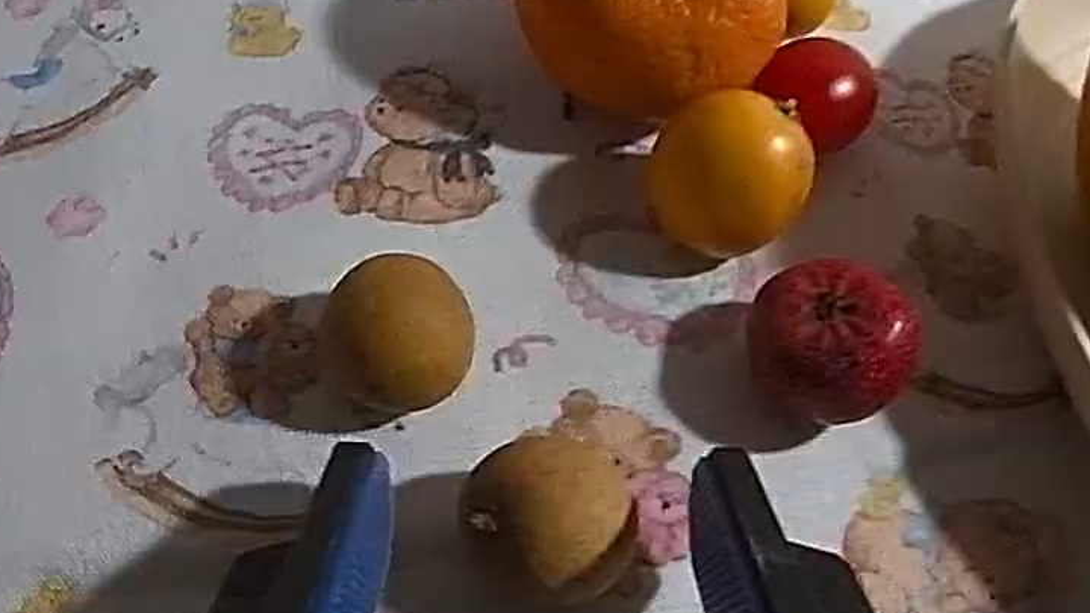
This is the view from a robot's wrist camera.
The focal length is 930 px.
Q1. Vertically in the image, from the red fruit at [833, 336] to the small yellow fruit at [731, 158]: up or down?
A1. up

Q2. Quick one: the small yellow fruit at [731, 158] wider than 5 centimetres?
A2. nope

Q3. Say right or left: which way should the small yellow fruit at [731, 158] move to be centred horizontally in this photo?
A3. left

Q4. Move the red fruit at [833, 336], not the camera: which way, horizontally, gets it centred in the image?
A4. left

